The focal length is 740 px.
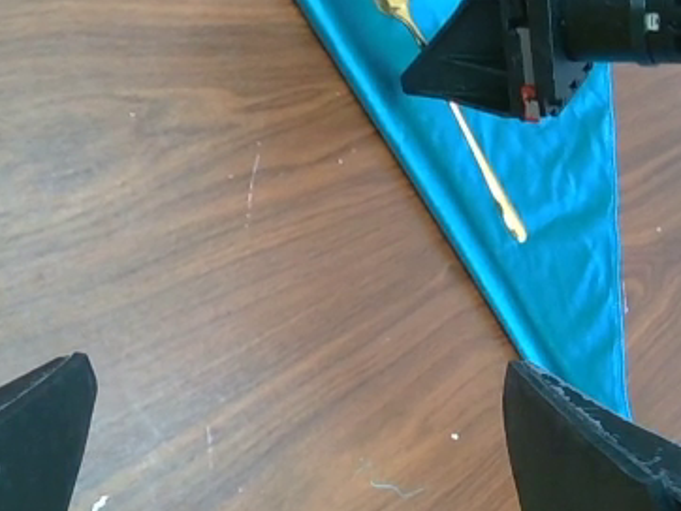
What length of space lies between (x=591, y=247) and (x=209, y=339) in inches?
12.64

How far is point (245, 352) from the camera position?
0.352 m

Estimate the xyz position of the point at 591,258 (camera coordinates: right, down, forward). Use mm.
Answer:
(185, 2, 540)

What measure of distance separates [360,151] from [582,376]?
9.50 inches

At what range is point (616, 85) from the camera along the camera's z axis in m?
0.586

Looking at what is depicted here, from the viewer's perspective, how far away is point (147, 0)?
0.336 meters

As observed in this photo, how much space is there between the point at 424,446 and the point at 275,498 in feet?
0.336

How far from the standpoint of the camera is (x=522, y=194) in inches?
19.47

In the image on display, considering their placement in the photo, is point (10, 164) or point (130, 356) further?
point (130, 356)

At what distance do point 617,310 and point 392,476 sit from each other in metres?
0.251

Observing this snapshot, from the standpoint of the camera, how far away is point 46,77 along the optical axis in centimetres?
30.4

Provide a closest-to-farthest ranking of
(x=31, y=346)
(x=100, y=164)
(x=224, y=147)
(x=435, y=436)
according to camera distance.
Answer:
(x=31, y=346)
(x=100, y=164)
(x=224, y=147)
(x=435, y=436)

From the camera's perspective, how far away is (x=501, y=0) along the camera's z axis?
336 mm

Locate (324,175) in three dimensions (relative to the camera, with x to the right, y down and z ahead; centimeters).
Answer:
(-0.9, -4.3, 39.1)

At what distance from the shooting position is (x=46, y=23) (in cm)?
30.6

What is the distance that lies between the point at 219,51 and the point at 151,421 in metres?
0.178

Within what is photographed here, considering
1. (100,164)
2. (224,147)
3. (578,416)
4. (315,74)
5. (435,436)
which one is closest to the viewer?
(578,416)

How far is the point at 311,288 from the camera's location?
1.243ft

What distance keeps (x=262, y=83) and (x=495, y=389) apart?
23.8 cm

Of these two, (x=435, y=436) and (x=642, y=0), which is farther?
(x=435, y=436)

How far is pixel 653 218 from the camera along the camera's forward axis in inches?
23.74

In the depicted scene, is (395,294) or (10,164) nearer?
(10,164)

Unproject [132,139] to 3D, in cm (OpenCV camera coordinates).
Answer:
(-9.3, -5.2, 32.6)
